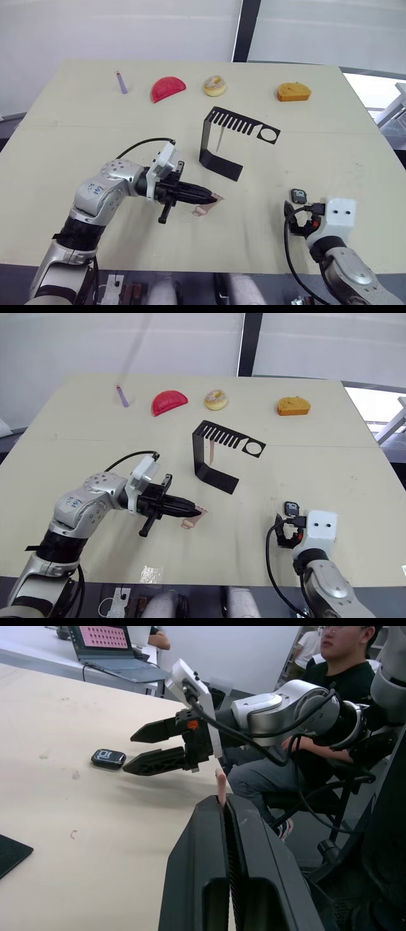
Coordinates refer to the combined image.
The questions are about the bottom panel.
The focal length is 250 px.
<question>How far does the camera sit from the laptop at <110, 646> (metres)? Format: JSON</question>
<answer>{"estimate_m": 0.917}</answer>
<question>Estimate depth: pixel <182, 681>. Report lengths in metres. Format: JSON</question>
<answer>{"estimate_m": 0.236}</answer>
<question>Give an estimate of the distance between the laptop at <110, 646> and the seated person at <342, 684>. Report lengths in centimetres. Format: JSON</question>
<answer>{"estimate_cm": 86.9}</answer>
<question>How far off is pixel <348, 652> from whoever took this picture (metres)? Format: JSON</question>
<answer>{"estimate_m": 0.889}</answer>
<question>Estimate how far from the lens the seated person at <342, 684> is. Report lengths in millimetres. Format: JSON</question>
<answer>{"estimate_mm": 904}</answer>
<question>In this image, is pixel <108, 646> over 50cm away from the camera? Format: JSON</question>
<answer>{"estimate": true}</answer>
